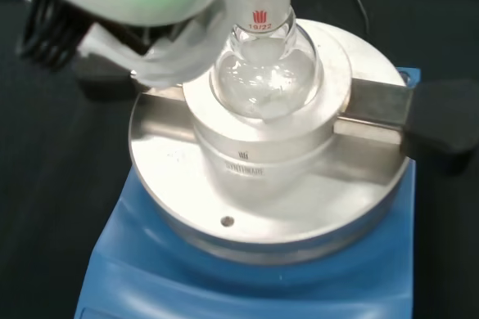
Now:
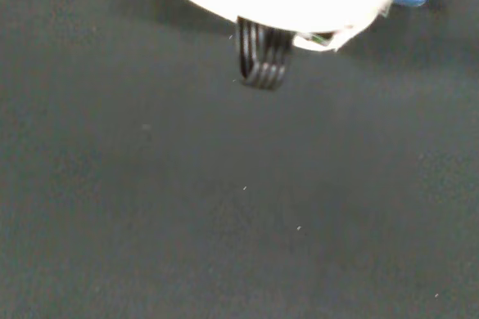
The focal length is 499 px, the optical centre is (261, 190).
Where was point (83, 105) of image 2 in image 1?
out of view
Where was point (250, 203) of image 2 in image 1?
out of view
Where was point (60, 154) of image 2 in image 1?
out of view
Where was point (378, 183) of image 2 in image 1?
out of view
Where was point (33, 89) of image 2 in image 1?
out of view
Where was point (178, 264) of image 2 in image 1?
out of view
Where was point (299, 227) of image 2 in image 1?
out of view
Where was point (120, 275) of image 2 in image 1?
out of view
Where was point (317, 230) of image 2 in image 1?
out of view
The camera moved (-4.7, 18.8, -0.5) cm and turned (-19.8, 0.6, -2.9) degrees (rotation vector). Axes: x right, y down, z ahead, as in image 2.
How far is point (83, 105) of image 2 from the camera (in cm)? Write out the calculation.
In image 1: out of view, so can't triangulate
Depth by eye ≈ 28.5 cm
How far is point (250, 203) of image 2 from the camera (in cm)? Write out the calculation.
In image 1: out of view, so can't triangulate
Depth by eye ≈ 27.2 cm
